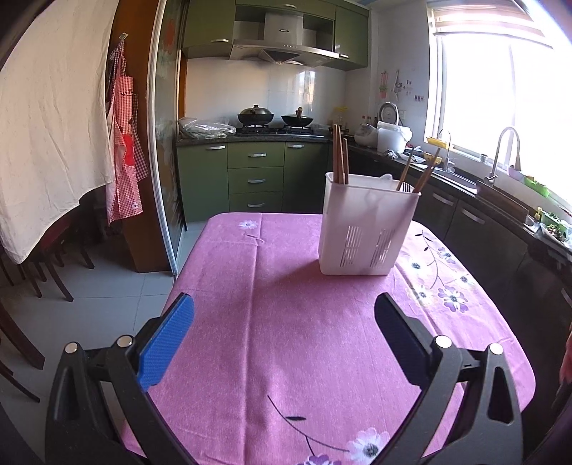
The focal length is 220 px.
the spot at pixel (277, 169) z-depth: 1.81 m
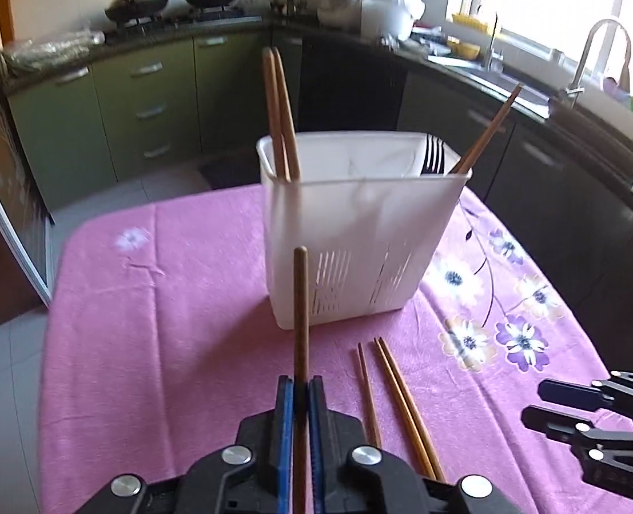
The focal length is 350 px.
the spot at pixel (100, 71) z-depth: 1.16 m
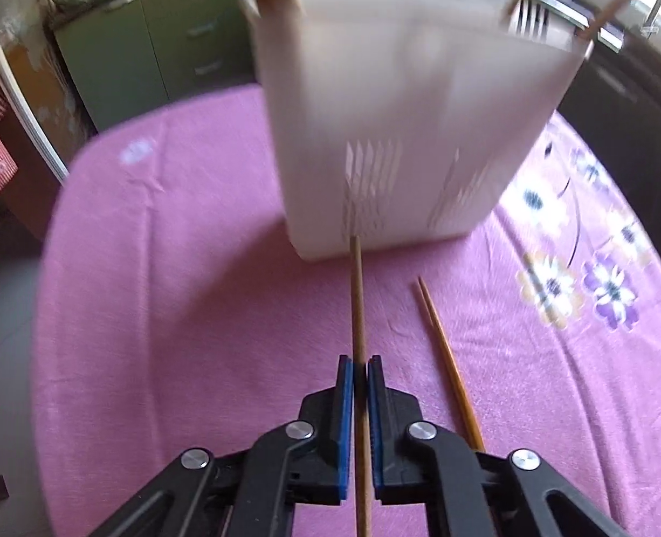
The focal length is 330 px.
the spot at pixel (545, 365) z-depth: 0.18 m
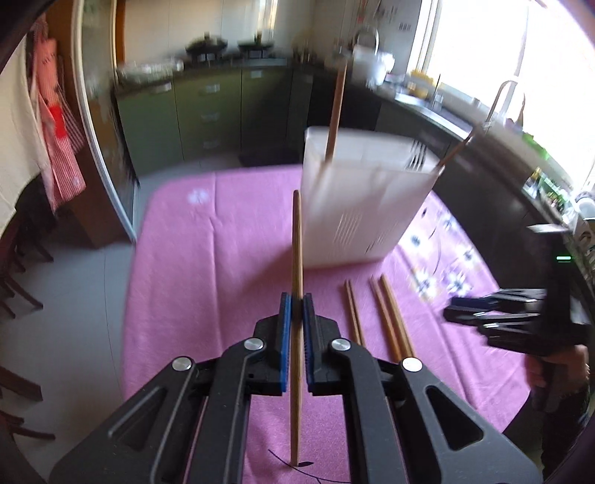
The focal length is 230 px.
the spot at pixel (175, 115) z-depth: 1.23 m
